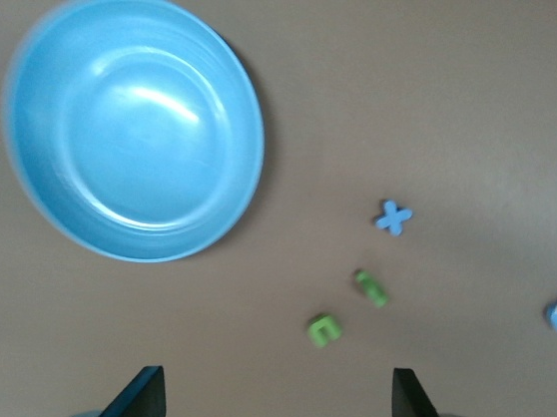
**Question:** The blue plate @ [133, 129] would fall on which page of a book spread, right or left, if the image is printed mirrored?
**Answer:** right

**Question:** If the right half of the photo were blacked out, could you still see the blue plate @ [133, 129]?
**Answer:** yes

